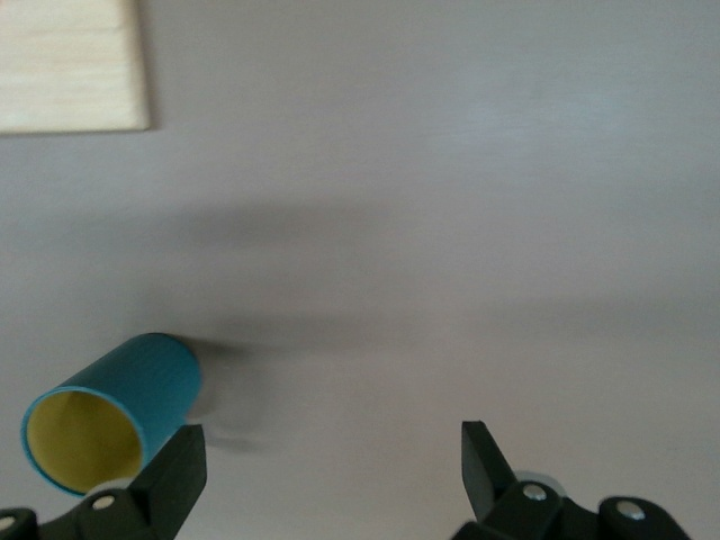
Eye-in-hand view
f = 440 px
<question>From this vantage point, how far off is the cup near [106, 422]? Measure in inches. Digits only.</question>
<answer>12.5</answer>
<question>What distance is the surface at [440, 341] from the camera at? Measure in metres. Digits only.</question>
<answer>0.346</answer>
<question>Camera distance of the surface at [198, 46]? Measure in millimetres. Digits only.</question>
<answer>302</answer>
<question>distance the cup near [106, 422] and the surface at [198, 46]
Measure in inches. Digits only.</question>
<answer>11.0</answer>
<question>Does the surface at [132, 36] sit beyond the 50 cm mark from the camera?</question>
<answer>No.</answer>
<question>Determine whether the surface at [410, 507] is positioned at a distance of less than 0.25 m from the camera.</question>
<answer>No.</answer>
